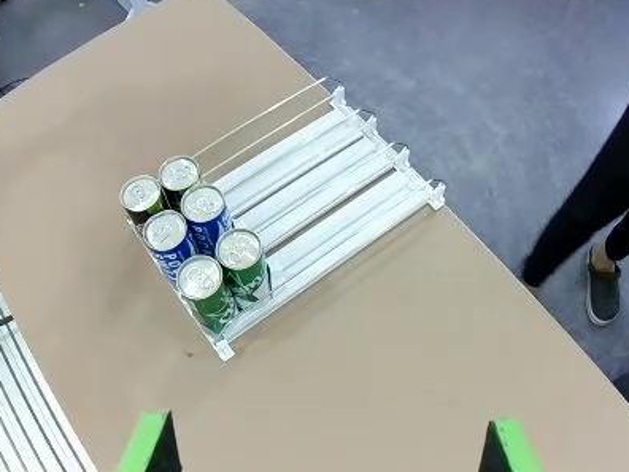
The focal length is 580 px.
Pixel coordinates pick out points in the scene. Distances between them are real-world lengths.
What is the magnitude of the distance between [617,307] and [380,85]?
3.743 feet

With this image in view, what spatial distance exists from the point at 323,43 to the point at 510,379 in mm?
1752

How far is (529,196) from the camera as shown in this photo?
185.2 cm

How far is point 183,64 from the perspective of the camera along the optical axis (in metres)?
0.944

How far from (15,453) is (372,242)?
649mm

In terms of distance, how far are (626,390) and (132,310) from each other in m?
1.412

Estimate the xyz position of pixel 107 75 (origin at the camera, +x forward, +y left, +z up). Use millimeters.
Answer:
(943, 366, 287)

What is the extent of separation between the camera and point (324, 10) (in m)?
2.243

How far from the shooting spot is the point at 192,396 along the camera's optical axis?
69.1 centimetres

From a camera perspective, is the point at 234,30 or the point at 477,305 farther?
the point at 234,30

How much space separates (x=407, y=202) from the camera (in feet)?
2.628

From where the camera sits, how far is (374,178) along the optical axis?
2.695ft

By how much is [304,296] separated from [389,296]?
11.3 centimetres

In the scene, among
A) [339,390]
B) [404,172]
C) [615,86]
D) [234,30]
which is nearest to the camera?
[339,390]

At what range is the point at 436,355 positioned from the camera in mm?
707

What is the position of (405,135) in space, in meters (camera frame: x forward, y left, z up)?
(1.961, -0.318, 0.351)

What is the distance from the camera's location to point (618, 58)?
7.087ft

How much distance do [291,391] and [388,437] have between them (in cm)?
13.3

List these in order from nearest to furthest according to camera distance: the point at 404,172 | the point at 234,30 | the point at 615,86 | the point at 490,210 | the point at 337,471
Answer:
the point at 337,471 → the point at 404,172 → the point at 234,30 → the point at 490,210 → the point at 615,86

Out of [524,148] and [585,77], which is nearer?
[524,148]

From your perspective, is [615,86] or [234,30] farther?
[615,86]

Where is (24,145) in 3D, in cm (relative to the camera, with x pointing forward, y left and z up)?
(88.2, 49.3, 15.9)

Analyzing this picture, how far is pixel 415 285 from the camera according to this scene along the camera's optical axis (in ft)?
2.462
